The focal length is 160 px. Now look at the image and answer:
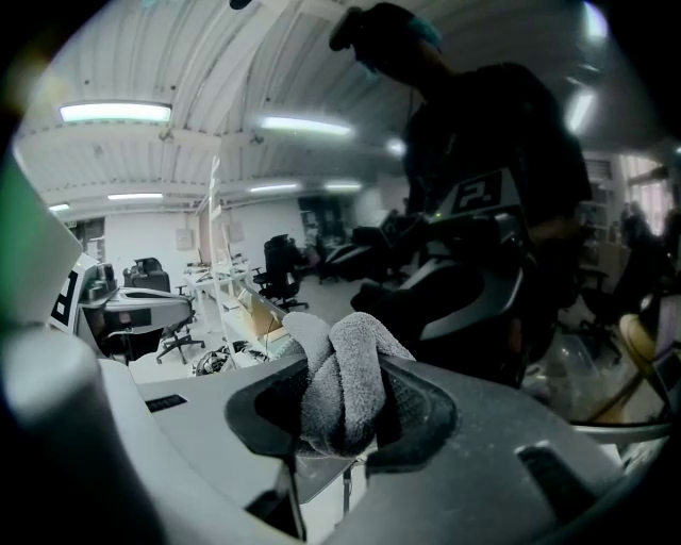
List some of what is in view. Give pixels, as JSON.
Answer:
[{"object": "grey cloth", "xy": [341, 368]}]

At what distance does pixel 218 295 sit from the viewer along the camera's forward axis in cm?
121.0
